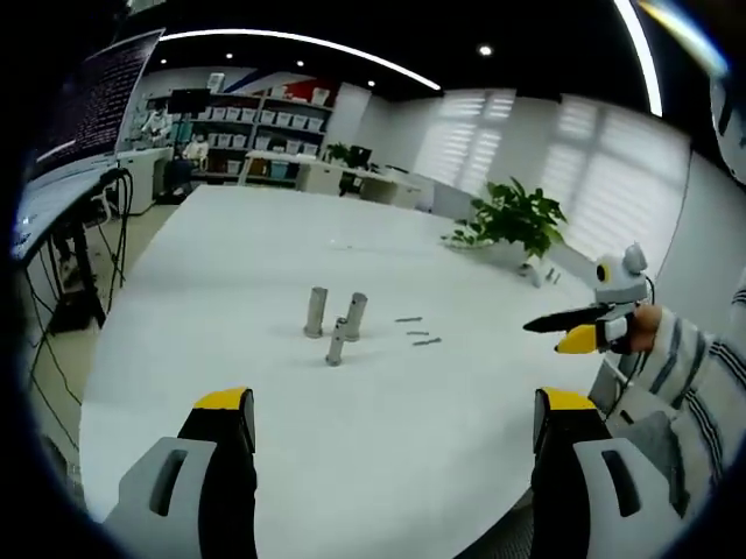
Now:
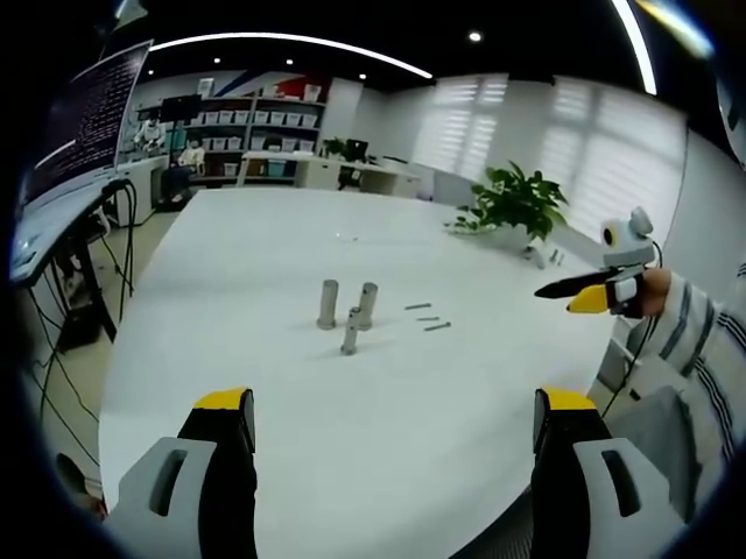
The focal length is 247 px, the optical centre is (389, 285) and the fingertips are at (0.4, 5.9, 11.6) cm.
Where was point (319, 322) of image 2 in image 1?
[306, 329]
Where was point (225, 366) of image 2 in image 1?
[212, 366]
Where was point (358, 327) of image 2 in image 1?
[344, 337]
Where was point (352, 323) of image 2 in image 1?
[338, 333]
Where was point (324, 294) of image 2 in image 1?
[312, 301]
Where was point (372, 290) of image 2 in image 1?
[361, 301]
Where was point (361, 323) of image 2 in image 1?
[348, 334]
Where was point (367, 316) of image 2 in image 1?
[355, 327]
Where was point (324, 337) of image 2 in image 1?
[310, 345]
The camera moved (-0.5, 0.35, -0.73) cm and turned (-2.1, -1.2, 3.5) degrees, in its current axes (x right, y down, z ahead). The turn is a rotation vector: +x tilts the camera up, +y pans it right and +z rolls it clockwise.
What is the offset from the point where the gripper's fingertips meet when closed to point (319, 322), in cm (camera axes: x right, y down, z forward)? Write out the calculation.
Match in image 1: (306, 329)
Lens distortion: small
Without the rotation = (306, 329) rotated by (2.1, 1.2, -3.5) degrees = (315, 324)
Shift in x = 315 - 319 = -4 px, too small to triangulate
Depth ~ 31.1 cm
Right of the camera ~ -9.1 cm
Down from the camera ~ 4.8 cm
Offset = (right, down, depth) - fingertips = (-9.1, 4.8, 31.1) - (0.4, 5.9, 11.6) = (-9.5, -1.1, 19.5) cm
If I closed now, would that point be between the fingertips? no
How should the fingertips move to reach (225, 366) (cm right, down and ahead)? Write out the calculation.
Match in image 1: (212, 366)
Lens distortion: too large to triangulate
Depth ~ 21.4 cm
Right of the camera ~ -17.8 cm
Down from the camera ~ 8.8 cm
Offset = (right, down, depth) - fingertips = (-17.8, 8.8, 21.4) - (0.4, 5.9, 11.6) = (-18.2, 2.9, 9.8) cm
If I closed now, would that point be between the fingertips? no
